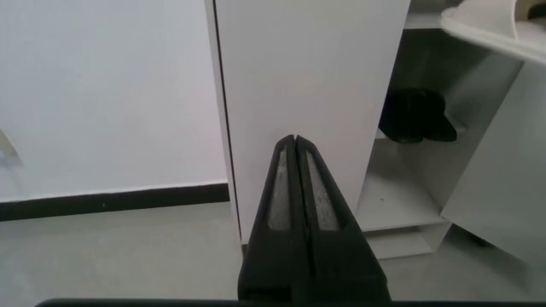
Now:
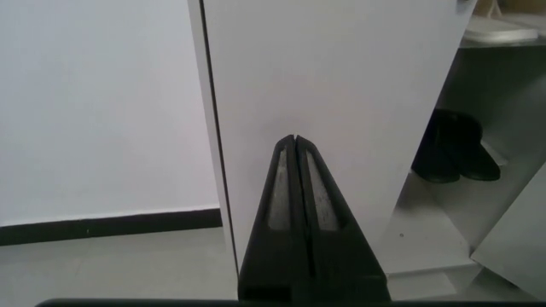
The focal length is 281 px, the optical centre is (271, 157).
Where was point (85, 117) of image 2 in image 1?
[105, 98]
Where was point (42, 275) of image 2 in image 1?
[65, 243]
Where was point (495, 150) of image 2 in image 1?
[456, 119]
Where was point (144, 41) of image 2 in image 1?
[158, 30]
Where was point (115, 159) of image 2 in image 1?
[130, 136]
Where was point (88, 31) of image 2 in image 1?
[111, 22]
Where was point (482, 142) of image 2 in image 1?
[445, 113]
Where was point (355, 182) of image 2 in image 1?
[335, 138]
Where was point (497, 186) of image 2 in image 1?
[459, 150]
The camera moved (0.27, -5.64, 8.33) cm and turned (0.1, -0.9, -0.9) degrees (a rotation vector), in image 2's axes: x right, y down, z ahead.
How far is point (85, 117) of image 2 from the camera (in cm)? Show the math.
Same point in image 1: (105, 98)
Lens distortion: small
Corrected for the turn = (105, 98) rotated by (-0.1, 0.9, 0.9) degrees = (112, 97)
Shift in x = 112 - 85 = 27 px
Pixels from centre = 112 - 271 = -159 px
Depth = (focal length · move right - pixels from centre · move ahead) / shift = (281 · 0.27 - (-159) · 8.33) / 27 = (75.87 - (-1324.47)) / 27 = 1400.34 / 27 = 51.9 cm
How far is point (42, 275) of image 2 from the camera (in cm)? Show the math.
Same point in image 1: (65, 243)
Lens distortion: small
Corrected for the turn = (65, 243) rotated by (-0.1, 0.9, 0.9) degrees = (70, 239)
Shift in y = 239 - 275 = -36 px
Pixels from centre = 239 - 157 = 82 px
Depth = (focal length · move down - pixels from centre · move ahead) / shift = (281 · (-5.64) - 82 · 8.33) / (-36) = (-1584.84 - 683.06) / (-36) = -2267.9 / (-36) = 63.0 cm
